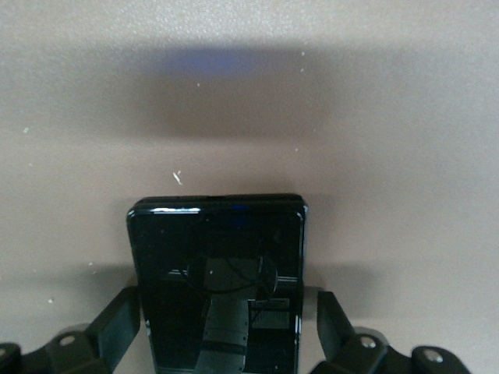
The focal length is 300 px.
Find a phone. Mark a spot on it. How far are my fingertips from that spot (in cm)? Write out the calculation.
Where the fingertips would meet: at (231, 298), depth ≈ 16.4 cm
Phone: at (219, 259), depth ≈ 12.3 cm
Ahead = object depth - fingertip depth = 12.3 - 16.4 = -4.1 cm
Right of the fingertips ≈ -0.2 cm
Down from the fingertips ≈ -3.1 cm
Distance = √(ahead² + right² + down²) = √((-4.1)² + (-0.2)² + (-3.1)²) = 5.1 cm
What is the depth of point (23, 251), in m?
0.130
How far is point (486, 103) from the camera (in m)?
0.111
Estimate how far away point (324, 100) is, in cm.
11.0
